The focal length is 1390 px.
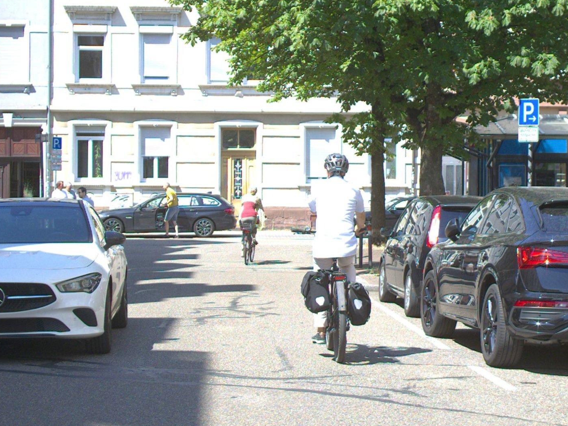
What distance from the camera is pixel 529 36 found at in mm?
24579

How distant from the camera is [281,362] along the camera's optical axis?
482 inches

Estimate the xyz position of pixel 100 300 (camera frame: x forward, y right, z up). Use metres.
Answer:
(12.06, -1.59, -0.76)

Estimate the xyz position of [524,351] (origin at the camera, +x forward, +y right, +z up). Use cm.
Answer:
(1190, 207, -118)

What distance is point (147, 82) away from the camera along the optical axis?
50.3 metres

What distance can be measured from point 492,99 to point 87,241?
37.6ft

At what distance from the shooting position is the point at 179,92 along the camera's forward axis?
5043cm

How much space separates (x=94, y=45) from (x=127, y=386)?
40.9 meters

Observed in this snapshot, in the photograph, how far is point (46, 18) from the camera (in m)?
50.2

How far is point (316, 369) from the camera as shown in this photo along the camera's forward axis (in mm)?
11781

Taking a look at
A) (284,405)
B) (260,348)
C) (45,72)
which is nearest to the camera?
(284,405)

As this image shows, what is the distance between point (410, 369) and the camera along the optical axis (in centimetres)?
1197

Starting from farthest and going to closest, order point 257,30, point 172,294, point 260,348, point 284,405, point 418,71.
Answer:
point 257,30
point 418,71
point 172,294
point 260,348
point 284,405

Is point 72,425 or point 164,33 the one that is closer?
point 72,425

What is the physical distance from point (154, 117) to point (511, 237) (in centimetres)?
3880

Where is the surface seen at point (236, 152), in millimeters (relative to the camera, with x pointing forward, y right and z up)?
(50720, -1748, 2217)

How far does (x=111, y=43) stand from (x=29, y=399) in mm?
47533

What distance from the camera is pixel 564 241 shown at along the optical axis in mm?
11556

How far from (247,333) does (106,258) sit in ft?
8.85

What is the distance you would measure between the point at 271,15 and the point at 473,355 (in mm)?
14820

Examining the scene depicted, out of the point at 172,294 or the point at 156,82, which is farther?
the point at 156,82

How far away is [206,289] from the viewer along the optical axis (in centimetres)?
2206

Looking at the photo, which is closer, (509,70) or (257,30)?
(509,70)
